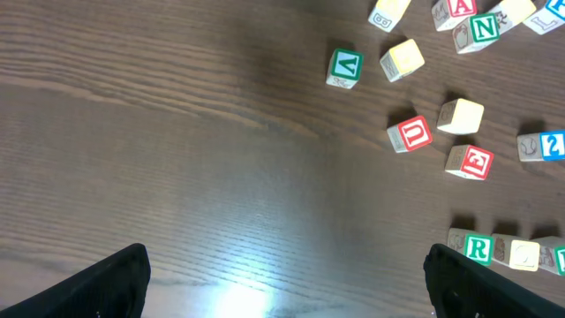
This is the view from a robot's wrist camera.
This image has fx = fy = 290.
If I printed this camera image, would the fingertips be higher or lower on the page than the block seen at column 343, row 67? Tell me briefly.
The fingertips are lower in the camera image.
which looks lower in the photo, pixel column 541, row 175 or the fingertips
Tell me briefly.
In the photo, the fingertips appear lower than pixel column 541, row 175.
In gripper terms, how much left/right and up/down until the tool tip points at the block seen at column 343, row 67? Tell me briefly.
That's 6.2 centimeters to the right and 2.7 centimeters up.
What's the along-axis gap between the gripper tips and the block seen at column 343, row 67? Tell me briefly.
Looks like 23.9 centimeters.
